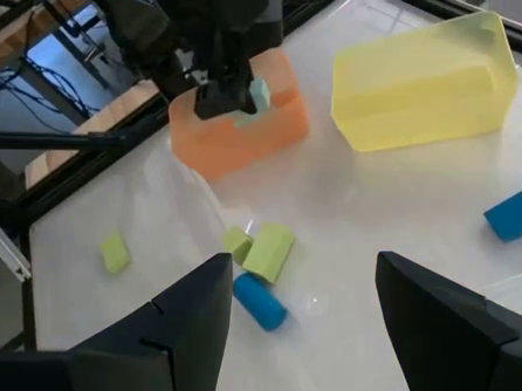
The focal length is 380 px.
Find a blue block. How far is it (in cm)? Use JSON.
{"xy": [515, 218], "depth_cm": 34.0}
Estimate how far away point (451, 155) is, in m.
0.421
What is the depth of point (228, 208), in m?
0.507
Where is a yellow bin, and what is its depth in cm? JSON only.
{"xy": [424, 83], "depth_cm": 47.9}
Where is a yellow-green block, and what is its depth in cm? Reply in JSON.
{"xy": [273, 241], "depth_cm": 41.9}
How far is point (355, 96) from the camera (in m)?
0.485
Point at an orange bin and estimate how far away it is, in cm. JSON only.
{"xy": [215, 146], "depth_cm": 49.0}
